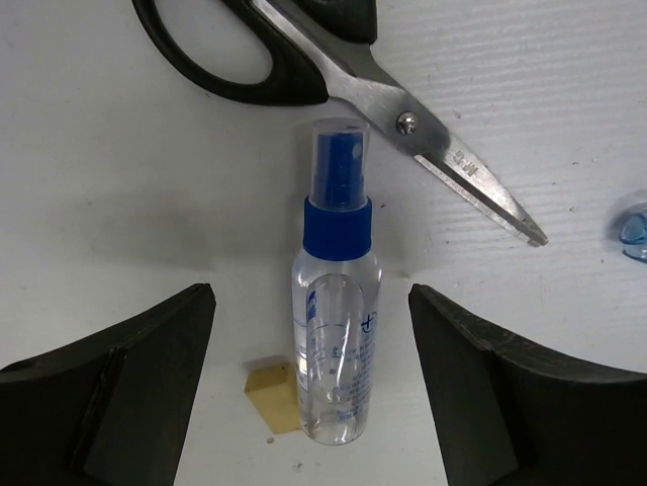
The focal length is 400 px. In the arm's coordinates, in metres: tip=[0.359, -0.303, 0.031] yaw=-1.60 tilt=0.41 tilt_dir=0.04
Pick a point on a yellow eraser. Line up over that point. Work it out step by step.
Yellow eraser: pixel (270, 387)
Spot straight below the gripper: (310, 291)
Offset right in the picture ≈ -0.020 m
Offset up in the picture ≈ -0.056 m
Picture right, in the arm's axes = (cos(yaw), sin(yaw)) = (cos(-1.60), sin(-1.60)) = (-0.029, -1.000)
Picture up, in the arm's axes = (-sin(yaw), cos(yaw)) = (1.000, -0.029)
Move = offset right × picture right + offset up × picture up = -0.020 × (-0.029, -1.000) + (-0.056) × (1.000, -0.029) = (-0.055, 0.022) m
New position = tip + move = (0.359, -0.303) + (-0.055, 0.022) = (0.304, -0.281) m
Distance to move = √((-0.055)² + 0.022²) = 0.059 m
Lined up already (within 0.02 m)? 0.059 ≥ 0.02, so no
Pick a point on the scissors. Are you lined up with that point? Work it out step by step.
Scissors: pixel (317, 41)
Spot straight below the gripper: (310, 291)
Offset right in the picture ≈ 0.004 m
Offset up in the picture ≈ 0.084 m
Picture right, in the arm's axes = (cos(yaw), sin(yaw)) = (cos(-1.60), sin(-1.60)) = (-0.029, -1.000)
Picture up, in the arm's axes = (-sin(yaw), cos(yaw)) = (1.000, -0.029)
Move = offset right × picture right + offset up × picture up = 0.004 × (-0.029, -1.000) + 0.084 × (1.000, -0.029) = (0.084, -0.006) m
New position = tip + move = (0.359, -0.303) + (0.084, -0.006) = (0.443, -0.309) m
Distance to move = √(0.084² + (-0.006)²) = 0.084 m
Lined up (within 0.02 m)? 0.084 ≥ 0.02, so no
